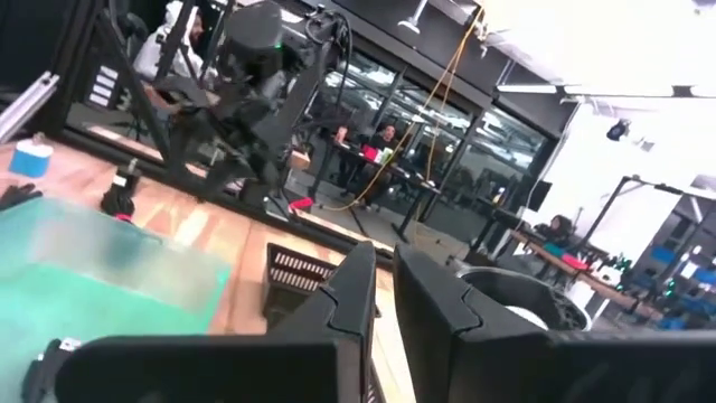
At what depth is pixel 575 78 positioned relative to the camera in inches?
142.14

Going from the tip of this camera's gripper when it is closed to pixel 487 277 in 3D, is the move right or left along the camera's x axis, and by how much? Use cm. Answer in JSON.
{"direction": "right", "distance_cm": 11.0}

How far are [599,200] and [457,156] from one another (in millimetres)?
1514

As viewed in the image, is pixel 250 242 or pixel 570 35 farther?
pixel 570 35

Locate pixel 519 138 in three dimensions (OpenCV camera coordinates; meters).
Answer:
(1.924, -0.741, 4.297)

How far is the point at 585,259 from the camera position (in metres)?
2.978

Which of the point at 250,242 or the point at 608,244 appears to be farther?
the point at 608,244

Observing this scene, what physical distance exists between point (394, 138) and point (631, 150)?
2.421m

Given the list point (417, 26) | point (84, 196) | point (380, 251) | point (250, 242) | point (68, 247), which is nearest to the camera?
point (68, 247)

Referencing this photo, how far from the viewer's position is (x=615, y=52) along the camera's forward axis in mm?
2988

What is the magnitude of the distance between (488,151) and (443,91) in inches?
35.03

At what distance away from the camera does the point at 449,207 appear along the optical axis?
4.374 m

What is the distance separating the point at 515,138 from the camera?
4.293 m

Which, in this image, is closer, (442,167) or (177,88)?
(177,88)

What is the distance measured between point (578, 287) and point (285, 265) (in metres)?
3.045

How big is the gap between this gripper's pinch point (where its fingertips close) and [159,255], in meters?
0.348

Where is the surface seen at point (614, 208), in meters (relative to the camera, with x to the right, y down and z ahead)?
(2.428, 0.074, 3.402)

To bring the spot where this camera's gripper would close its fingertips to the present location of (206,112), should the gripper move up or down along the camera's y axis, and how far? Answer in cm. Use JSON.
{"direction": "up", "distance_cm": 11.5}

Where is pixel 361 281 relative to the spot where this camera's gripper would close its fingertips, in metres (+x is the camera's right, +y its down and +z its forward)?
(-0.009, -0.001, -0.030)

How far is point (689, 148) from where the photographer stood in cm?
332.9

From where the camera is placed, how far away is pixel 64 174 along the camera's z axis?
523 mm

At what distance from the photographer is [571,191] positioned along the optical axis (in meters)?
3.884

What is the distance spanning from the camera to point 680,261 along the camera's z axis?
3.106 meters

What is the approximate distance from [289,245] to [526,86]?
13.659 ft

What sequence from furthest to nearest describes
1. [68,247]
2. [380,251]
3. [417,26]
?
[417,26] → [380,251] → [68,247]

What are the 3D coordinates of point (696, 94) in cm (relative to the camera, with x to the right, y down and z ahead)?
(211.7, -66.2, 225.2)

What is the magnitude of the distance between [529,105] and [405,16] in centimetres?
176.0
